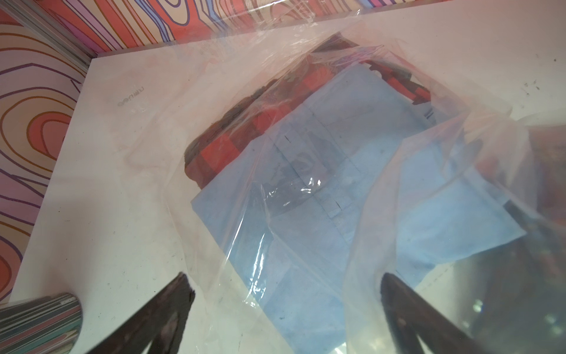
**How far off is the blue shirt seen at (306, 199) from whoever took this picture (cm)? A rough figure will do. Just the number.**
22

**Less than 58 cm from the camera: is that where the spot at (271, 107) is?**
yep

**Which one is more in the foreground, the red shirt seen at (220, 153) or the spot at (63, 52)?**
red shirt seen at (220, 153)

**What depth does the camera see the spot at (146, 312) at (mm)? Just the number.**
70

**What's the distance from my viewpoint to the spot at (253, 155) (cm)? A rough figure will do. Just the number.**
23

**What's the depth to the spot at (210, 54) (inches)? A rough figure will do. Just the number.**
16

